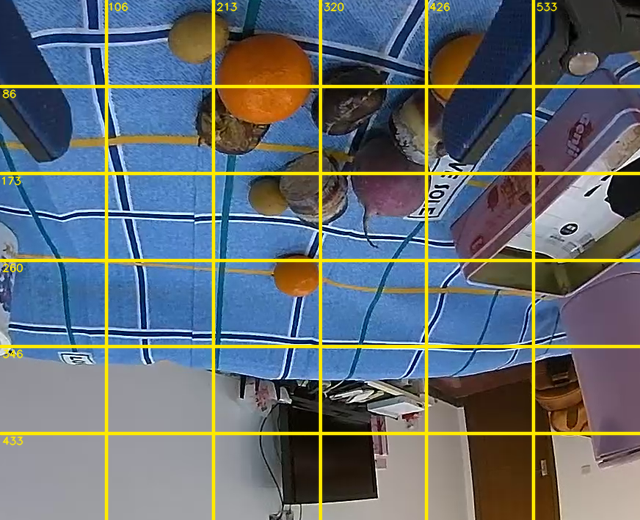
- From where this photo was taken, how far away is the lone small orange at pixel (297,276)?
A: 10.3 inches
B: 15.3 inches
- B
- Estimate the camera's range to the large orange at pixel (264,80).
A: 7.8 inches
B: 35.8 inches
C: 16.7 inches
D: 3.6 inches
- A
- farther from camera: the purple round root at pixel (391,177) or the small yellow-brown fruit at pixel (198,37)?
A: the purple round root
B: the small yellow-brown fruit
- A
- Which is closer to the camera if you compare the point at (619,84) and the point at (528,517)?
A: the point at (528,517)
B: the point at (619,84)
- B
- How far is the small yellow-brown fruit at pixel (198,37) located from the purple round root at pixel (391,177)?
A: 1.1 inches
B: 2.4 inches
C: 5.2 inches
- C
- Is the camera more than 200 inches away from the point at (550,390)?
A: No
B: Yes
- A
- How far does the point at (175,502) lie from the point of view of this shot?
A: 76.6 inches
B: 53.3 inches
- B
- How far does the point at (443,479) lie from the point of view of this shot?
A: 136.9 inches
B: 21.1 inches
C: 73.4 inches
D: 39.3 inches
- A
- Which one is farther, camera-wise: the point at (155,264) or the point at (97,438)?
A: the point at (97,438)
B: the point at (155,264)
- A
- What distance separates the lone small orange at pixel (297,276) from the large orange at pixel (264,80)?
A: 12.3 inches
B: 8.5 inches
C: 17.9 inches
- B
